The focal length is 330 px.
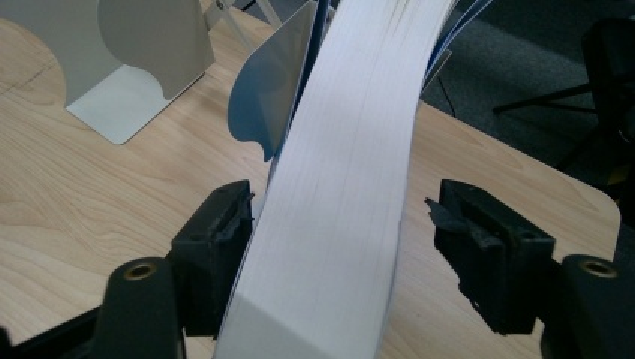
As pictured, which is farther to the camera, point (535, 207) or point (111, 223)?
point (535, 207)

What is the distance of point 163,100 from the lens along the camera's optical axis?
0.372m

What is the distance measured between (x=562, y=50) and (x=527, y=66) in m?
0.205

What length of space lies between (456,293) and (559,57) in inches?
58.17

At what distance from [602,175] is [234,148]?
4.378 ft

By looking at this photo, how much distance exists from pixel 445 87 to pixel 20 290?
128.8cm

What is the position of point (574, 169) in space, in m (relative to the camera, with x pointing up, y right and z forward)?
(0.033, 0.900, 1.129)

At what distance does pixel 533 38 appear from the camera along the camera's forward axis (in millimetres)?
1372

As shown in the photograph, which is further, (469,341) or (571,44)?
(571,44)

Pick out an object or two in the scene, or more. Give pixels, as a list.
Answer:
- blue bookend plate (273, 90)

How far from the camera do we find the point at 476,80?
1.255 meters

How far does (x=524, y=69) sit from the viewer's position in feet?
4.237

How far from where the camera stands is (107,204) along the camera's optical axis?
31.7cm

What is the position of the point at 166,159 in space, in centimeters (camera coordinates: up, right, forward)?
(2.1, -15.8, 34.2)

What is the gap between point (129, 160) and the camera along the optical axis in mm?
339

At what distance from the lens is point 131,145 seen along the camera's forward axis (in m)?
0.347

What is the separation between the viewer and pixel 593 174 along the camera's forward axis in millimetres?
1127

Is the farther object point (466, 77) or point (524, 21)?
point (524, 21)
